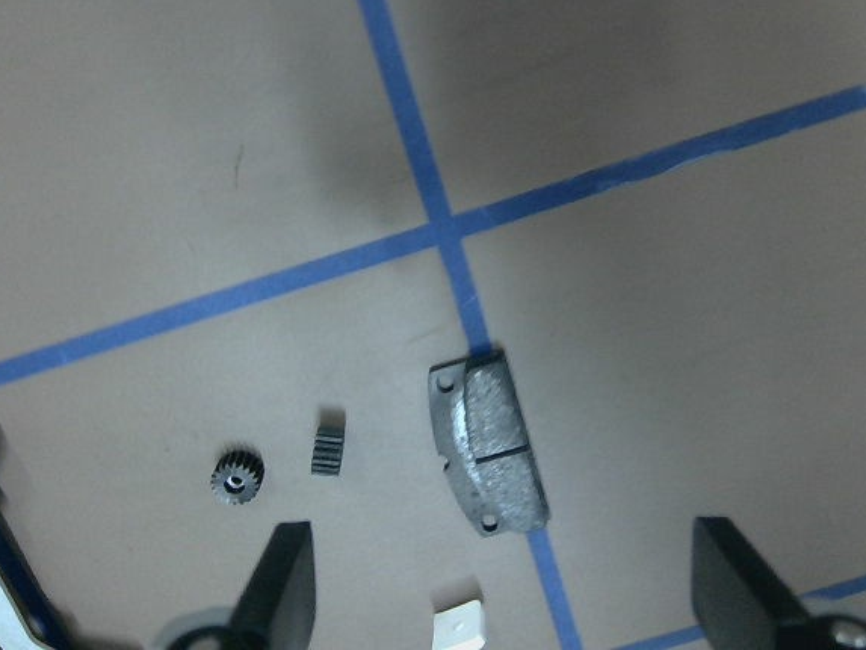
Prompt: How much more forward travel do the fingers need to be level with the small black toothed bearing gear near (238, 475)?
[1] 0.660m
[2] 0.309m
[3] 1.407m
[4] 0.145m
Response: [4]

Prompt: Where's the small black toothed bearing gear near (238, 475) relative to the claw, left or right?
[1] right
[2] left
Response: [2]

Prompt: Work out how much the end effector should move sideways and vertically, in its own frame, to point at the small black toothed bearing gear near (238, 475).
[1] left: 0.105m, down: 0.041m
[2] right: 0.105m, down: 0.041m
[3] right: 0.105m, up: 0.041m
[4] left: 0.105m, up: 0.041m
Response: [1]

